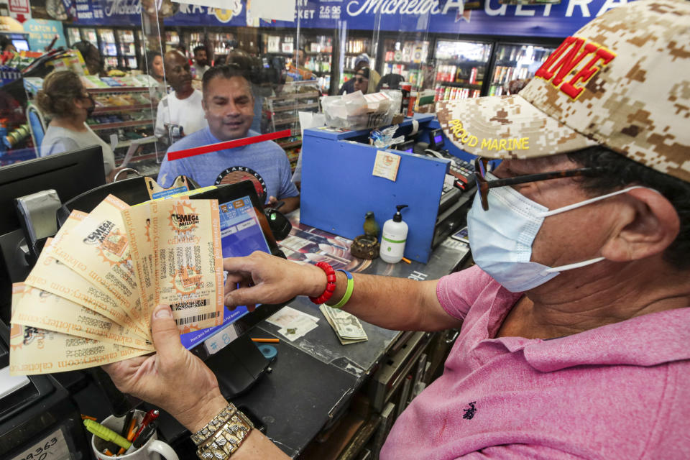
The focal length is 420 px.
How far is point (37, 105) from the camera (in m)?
1.103
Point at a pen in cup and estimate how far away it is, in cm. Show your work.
Location: (106, 433)
Edges: (84, 422), (130, 446)
Size in the image = √((130 - 84)² + (446 - 422)²) = 52 px
Real size ≈ 5.7 cm
Depth = focal length · real size / size in the image = 420 · 5.7 / 52 = 46.0 cm
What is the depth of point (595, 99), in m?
0.420
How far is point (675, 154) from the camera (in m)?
0.385
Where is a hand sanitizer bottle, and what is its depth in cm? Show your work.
Location: (394, 238)
Edges: (389, 263), (400, 204)
Size in the image = √((400 - 389)² + (263 - 204)²) = 60 px
Real size ≈ 15.9 cm
Depth = focal length · real size / size in the image = 420 · 15.9 / 60 = 111.3 cm
